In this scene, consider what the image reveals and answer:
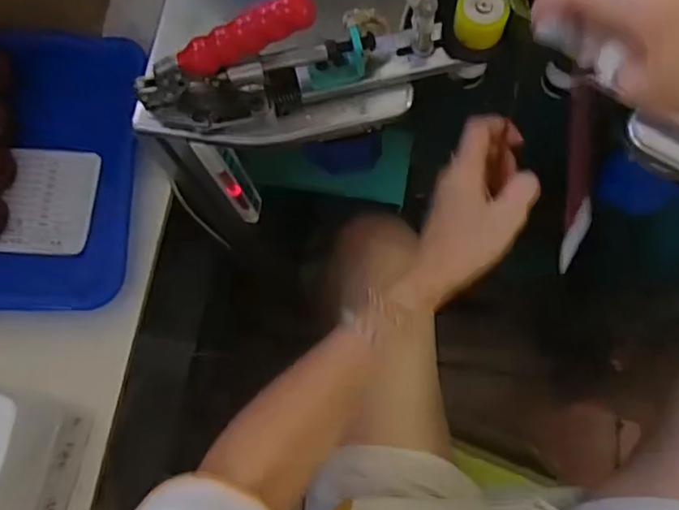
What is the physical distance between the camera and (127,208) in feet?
1.650

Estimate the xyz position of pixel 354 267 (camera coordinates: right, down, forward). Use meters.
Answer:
(0.018, 0.014, 0.643)

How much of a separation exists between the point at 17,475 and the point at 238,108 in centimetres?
28.4

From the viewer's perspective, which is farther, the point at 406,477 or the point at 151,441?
the point at 151,441

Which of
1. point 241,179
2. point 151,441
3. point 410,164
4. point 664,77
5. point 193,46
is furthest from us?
point 151,441

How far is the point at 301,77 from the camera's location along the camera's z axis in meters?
0.417

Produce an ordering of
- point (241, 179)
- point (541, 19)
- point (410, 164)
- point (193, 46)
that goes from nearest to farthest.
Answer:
point (541, 19)
point (193, 46)
point (241, 179)
point (410, 164)

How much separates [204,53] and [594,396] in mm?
968

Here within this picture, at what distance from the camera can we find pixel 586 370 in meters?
1.059

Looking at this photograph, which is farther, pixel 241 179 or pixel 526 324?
pixel 526 324

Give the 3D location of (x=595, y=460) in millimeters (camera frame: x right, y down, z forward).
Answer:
(482, 384, 1057)

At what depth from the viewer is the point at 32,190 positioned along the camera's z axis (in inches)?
21.30

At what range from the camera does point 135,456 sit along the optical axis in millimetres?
991

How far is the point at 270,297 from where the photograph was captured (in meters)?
1.085

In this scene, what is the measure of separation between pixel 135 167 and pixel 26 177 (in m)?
0.116

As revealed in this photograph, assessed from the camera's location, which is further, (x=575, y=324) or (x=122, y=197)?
(x=575, y=324)

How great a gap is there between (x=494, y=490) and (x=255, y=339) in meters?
0.578

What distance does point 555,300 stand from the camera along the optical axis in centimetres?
107.0

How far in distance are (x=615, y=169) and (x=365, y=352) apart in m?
0.269

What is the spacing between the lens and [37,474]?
1.382ft

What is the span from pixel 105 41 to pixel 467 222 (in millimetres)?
391

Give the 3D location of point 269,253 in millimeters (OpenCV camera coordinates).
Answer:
(-124, -2, 1058)

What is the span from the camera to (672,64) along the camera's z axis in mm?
282
